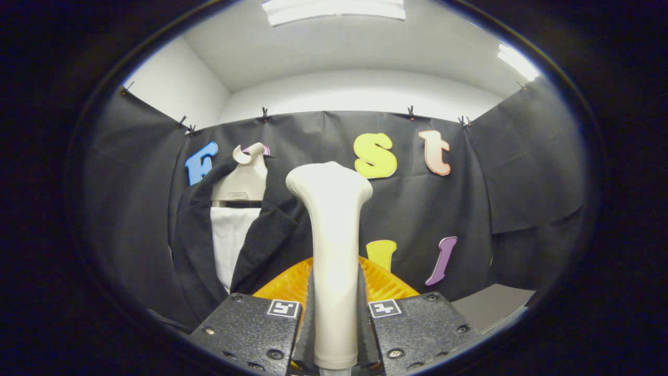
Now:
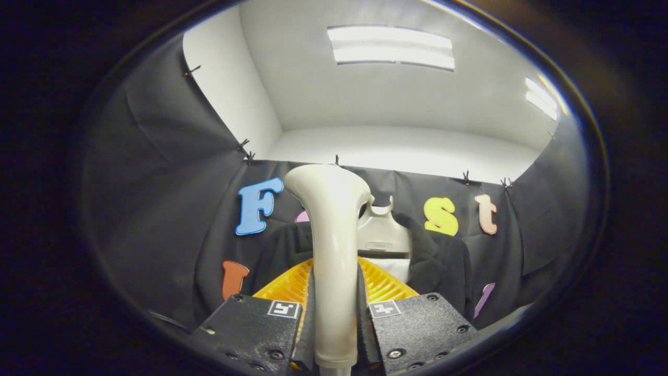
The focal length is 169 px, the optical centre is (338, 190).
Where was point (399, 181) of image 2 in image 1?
[327, 121]
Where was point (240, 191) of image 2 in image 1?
[186, 163]
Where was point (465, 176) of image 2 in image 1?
[410, 111]
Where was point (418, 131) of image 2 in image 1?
[367, 70]
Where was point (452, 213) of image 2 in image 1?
[388, 149]
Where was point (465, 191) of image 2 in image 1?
[408, 126]
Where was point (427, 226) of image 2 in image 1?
[357, 166]
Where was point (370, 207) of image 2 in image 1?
[234, 157]
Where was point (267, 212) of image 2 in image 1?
[206, 176]
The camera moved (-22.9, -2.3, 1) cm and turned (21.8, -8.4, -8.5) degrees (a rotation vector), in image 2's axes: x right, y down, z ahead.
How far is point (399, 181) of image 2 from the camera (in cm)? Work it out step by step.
In image 1: (327, 121)
Lens distortion: too large to triangulate
Depth by eye ≈ 87.2 cm
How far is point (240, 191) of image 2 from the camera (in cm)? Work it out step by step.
In image 1: (186, 163)
Lens distortion: too large to triangulate
Depth by eye ≈ 80.8 cm
